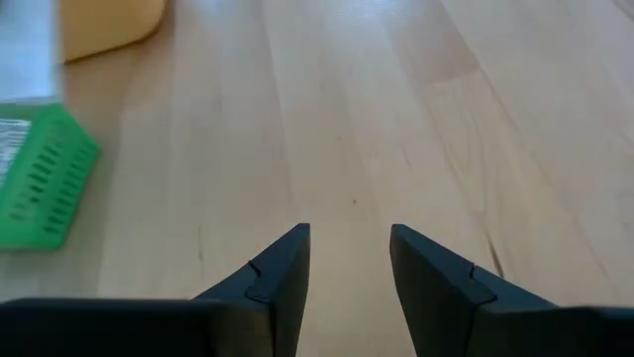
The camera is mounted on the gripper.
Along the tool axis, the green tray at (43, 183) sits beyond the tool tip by 0.103m.
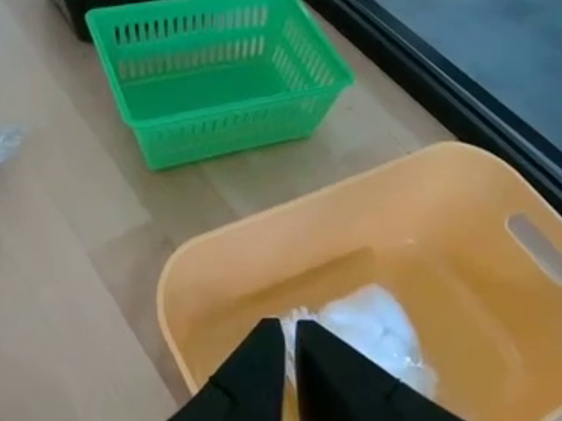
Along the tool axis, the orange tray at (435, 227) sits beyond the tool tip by 0.199m.
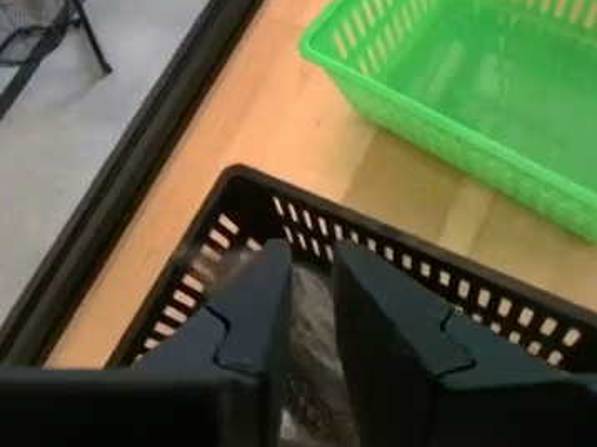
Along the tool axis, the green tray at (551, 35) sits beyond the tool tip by 0.167m.
